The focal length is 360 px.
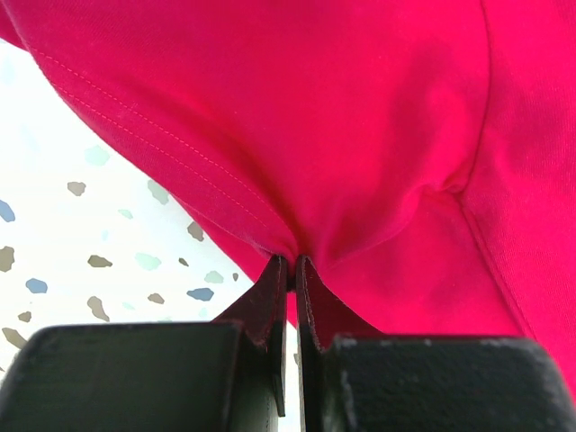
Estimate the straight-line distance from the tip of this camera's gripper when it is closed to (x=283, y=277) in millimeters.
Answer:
33

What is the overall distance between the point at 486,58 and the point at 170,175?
13.3 cm

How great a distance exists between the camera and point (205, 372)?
0.03 meters

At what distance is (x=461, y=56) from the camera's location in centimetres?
13.0

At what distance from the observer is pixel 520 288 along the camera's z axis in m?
0.16

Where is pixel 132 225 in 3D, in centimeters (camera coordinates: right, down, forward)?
(-8.6, 0.2, 18.7)

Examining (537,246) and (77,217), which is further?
(77,217)

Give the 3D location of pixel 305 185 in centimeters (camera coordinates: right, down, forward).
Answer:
(0.4, -1.5, 14.8)

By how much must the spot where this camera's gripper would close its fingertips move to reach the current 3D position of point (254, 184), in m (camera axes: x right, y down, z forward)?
(-0.015, -0.033, -0.003)

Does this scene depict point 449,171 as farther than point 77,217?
No

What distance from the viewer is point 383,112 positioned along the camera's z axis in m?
0.14

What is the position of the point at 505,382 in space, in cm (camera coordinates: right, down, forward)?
(1.8, 1.4, 3.0)

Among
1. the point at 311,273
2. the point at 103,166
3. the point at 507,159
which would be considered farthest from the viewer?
the point at 103,166

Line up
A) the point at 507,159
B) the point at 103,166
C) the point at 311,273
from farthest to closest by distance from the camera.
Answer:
1. the point at 103,166
2. the point at 507,159
3. the point at 311,273

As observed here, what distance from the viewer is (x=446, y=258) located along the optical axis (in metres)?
0.17

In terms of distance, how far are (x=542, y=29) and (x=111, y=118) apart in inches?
6.59

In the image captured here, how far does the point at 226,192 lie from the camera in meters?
0.15

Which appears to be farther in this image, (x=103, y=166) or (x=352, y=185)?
(x=103, y=166)

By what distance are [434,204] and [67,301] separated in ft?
0.73

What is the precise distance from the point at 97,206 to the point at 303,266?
0.409 ft

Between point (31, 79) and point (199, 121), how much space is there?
8.9cm

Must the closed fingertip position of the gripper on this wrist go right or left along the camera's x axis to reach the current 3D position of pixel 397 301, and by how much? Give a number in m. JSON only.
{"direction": "right", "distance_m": 0.053}

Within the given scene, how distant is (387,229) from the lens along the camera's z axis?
0.15 metres

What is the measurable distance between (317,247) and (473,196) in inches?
2.73

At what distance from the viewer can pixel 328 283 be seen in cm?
17.3

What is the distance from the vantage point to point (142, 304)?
8.27 inches

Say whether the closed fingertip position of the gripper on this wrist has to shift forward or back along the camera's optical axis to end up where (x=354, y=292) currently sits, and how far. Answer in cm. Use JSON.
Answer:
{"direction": "forward", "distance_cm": 2.7}
